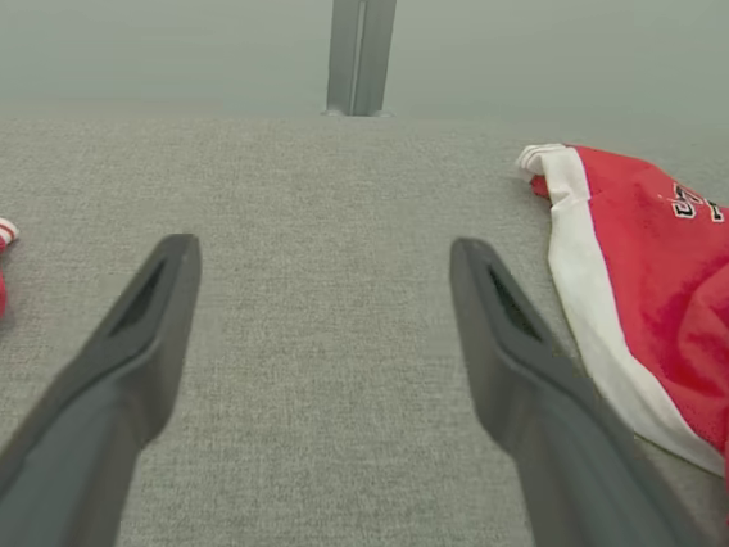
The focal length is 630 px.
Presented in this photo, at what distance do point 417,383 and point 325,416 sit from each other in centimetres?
4.0

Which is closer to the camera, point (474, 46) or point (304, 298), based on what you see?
point (304, 298)

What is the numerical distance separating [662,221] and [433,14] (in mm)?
533

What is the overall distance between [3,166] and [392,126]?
0.869ft

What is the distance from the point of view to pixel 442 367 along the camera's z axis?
0.851ft

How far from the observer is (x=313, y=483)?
21.5cm

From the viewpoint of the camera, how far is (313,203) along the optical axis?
345 mm

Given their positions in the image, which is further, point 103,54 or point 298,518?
point 103,54

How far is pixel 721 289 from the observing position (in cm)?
27.0

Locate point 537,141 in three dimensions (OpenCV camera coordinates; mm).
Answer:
(125, -97, 462)

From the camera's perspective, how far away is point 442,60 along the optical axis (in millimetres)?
793

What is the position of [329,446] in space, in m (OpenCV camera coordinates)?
(-0.013, 0.061, 0.226)

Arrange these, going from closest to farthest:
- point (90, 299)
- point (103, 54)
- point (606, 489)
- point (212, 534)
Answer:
point (606, 489) < point (212, 534) < point (90, 299) < point (103, 54)

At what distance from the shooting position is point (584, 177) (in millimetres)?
345

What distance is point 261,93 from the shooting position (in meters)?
0.777

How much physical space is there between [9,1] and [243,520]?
2.309ft

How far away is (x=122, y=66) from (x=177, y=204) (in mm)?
489

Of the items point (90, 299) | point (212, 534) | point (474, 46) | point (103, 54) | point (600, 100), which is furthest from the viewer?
point (600, 100)

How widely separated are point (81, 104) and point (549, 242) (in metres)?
0.637

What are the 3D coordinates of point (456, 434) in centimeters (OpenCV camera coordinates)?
(3.3, 5.8, 23.6)

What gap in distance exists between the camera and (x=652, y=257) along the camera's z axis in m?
0.302

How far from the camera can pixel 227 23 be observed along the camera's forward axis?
71.8 centimetres

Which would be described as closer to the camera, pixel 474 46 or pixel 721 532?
pixel 721 532
